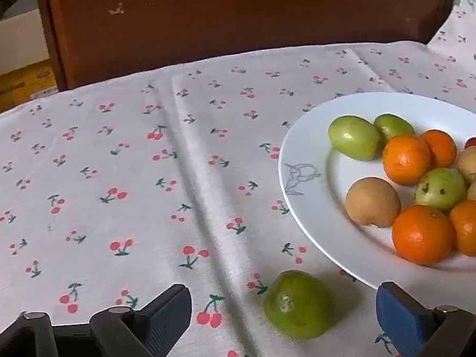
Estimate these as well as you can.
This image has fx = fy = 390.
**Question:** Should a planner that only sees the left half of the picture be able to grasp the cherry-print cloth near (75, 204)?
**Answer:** Yes

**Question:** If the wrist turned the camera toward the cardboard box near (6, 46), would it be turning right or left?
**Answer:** Left

